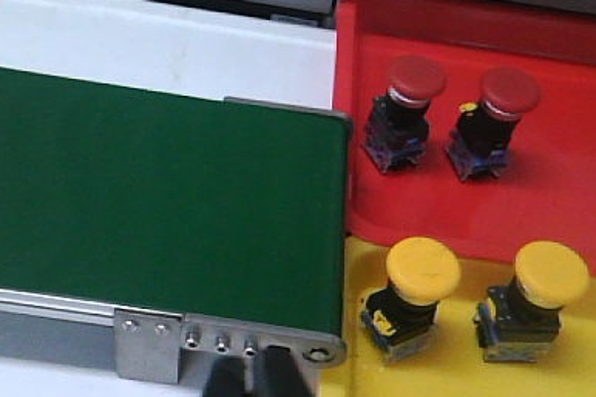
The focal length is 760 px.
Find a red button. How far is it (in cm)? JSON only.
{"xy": [416, 76], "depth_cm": 47.2}
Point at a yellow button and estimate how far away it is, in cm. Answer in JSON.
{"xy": [423, 266], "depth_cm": 38.4}
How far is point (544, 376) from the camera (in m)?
0.435
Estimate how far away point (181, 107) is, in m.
0.448
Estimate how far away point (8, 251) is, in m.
0.375
